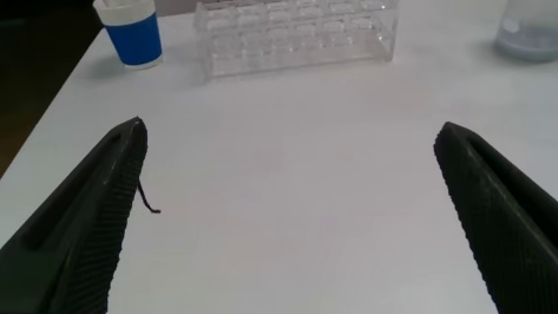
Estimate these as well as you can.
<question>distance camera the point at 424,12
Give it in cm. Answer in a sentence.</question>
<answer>The distance between the lens and the point at 424,12 is 57.7 cm.</answer>
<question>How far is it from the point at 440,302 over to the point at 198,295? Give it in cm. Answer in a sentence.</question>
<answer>Measured point to point, the point at 440,302 and the point at 198,295 are 16.0 cm apart.</answer>
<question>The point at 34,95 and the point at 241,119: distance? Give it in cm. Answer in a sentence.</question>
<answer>The segment joining the point at 34,95 and the point at 241,119 has a length of 210.1 cm.</answer>
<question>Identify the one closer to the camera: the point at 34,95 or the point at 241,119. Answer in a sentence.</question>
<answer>Looking at the point at 34,95 and the point at 241,119, what sits nearer the lens is the point at 241,119.</answer>
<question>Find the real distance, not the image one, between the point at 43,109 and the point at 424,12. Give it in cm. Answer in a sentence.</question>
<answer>The direct distance between the point at 43,109 and the point at 424,12 works out to 196.7 cm.</answer>
